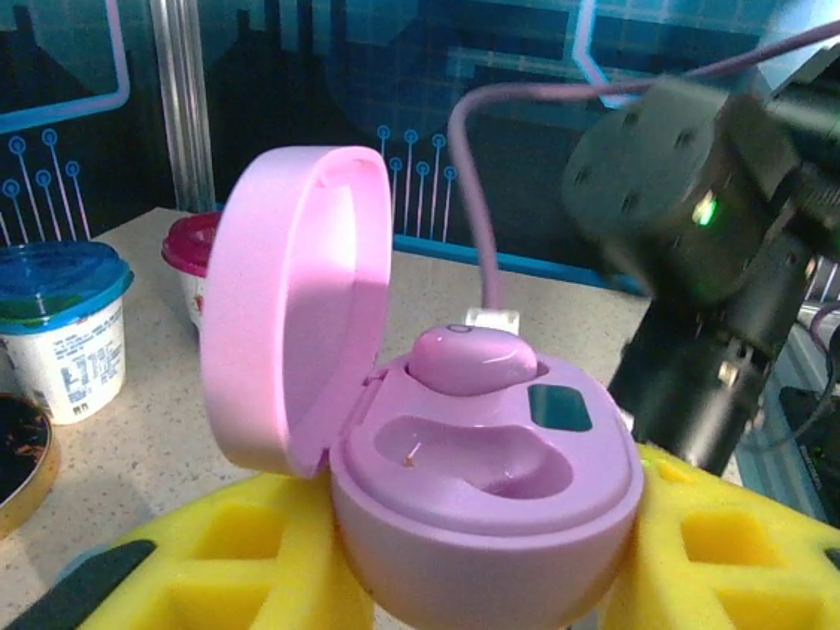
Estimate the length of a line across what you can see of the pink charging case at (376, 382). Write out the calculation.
Real size ≈ 5.8 cm
Edges: (221, 220), (591, 605)
Apparent size = √((591 − 221)² + (605 − 220)²) = 534 px
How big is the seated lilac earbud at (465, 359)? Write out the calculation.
Real size ≈ 1.9 cm
Edges: (409, 359), (536, 359)
Apparent size = 536 − 409 = 127 px
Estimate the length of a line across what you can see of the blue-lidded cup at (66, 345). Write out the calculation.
Real size ≈ 12.9 cm
Edges: (66, 242), (66, 423)
Apparent size = 423 − 242 = 181 px
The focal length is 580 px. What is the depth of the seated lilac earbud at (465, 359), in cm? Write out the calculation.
Distance = focal length × real size ÷ apparent size = 580 × 1.9 ÷ 127 = 8.7 cm
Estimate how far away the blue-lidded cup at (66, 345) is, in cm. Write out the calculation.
Distance = focal length × real size ÷ apparent size = 580 × 12.9 ÷ 181 = 41.3 cm
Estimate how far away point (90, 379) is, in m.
0.41
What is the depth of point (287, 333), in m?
0.08
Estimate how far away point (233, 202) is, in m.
0.06
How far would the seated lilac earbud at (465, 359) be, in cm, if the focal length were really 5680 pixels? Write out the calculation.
Distance = focal length × real size ÷ apparent size = 5680 × 1.9 ÷ 127 = 85.0 cm
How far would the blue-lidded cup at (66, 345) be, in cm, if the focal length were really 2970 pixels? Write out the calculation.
Distance = focal length × real size ÷ apparent size = 2970 × 12.9 ÷ 181 = 211.7 cm
